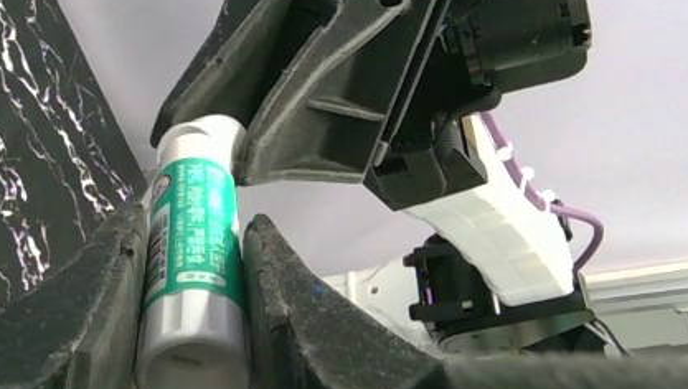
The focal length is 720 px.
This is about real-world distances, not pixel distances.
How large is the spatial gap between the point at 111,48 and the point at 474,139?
560 mm

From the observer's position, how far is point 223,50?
0.677 ft

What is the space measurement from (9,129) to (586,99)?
2.018ft

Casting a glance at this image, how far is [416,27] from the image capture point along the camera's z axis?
24.6 cm

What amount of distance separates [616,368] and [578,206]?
0.928 m

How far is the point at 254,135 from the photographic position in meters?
0.189

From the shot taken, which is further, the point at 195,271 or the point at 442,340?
the point at 442,340

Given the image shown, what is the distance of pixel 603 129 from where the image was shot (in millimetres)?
861

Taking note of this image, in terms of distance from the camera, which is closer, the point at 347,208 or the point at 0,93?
the point at 0,93

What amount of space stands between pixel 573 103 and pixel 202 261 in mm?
772

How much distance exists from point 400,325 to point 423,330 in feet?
0.062

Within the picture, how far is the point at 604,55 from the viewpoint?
2.632 feet

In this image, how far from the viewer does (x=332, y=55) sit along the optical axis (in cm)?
21.1

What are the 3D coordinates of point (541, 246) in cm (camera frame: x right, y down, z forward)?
(12.9, 3.3, 51.7)

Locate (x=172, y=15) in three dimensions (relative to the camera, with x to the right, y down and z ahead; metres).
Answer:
(-0.202, -0.211, 0.810)

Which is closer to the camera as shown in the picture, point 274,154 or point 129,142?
point 274,154

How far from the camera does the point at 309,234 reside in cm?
99.3

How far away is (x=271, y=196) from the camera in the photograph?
0.961 metres

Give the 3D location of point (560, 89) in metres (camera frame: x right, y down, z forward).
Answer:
(0.231, -0.117, 0.831)

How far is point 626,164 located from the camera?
2.911 ft

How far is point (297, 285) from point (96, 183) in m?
0.735

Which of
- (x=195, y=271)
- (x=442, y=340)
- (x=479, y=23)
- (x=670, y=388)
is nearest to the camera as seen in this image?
(x=670, y=388)

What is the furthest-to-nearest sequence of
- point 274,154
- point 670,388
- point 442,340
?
point 442,340, point 274,154, point 670,388
